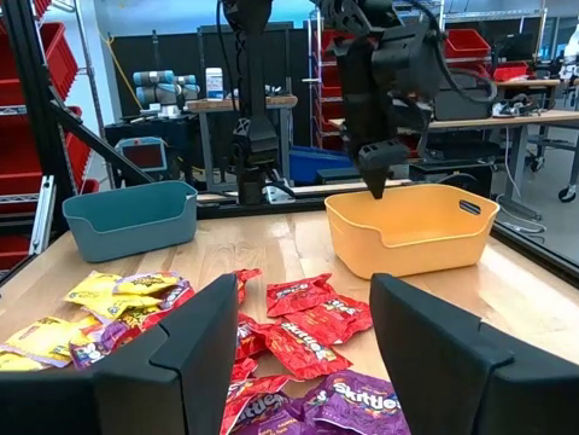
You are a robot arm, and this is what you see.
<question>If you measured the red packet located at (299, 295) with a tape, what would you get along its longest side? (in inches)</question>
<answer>3.0</answer>
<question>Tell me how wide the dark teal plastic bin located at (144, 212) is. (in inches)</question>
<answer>7.2</answer>
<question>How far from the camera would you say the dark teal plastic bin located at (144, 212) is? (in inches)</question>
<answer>27.8</answer>
